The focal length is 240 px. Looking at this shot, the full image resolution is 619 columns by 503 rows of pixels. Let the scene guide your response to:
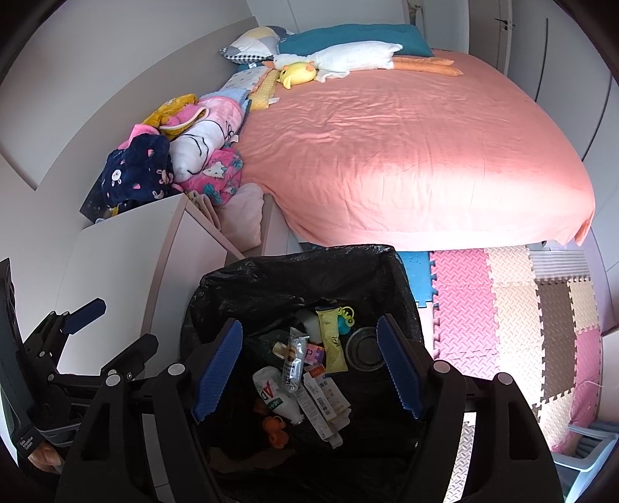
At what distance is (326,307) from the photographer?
46.4cm

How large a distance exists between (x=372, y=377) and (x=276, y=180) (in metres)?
0.621

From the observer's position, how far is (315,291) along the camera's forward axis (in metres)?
0.419

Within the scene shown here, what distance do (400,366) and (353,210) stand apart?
72.1 cm

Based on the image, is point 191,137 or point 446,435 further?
point 191,137

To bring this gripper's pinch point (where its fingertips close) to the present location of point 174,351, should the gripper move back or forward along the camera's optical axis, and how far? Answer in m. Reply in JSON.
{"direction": "forward", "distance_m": 0.179}

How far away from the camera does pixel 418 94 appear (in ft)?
2.591

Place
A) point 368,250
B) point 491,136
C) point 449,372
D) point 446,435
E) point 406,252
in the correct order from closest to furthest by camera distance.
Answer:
point 446,435 → point 449,372 → point 368,250 → point 491,136 → point 406,252

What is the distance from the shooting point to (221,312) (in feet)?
1.342

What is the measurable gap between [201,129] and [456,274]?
45.12 inches

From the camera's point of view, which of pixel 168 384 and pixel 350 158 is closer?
pixel 168 384

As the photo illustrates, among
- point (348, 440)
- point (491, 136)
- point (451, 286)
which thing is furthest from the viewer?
point (451, 286)

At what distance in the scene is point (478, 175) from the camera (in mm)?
586

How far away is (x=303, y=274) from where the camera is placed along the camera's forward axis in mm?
358

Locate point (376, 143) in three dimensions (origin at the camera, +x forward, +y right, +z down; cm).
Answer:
(69.9, 22.4, -38.9)

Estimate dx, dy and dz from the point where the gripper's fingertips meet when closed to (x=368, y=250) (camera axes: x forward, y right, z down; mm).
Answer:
(187, 79, -50)

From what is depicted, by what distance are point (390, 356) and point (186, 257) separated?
361 millimetres

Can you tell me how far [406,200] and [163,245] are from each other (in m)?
0.674

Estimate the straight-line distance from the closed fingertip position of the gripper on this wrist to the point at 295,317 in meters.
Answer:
0.387

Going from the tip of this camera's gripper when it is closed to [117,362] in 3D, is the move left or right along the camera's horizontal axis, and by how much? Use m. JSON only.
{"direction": "left", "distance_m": 0.123}

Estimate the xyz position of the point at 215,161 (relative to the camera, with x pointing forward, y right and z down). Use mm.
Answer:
(685, -307, -321)

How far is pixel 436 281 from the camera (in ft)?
2.937

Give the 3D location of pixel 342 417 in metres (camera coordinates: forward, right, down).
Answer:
(0.376, 0.063, 0.298)

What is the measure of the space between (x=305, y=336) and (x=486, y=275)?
905 mm

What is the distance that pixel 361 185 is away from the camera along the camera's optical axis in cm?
69.1

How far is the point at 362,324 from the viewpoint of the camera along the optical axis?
45.7 cm
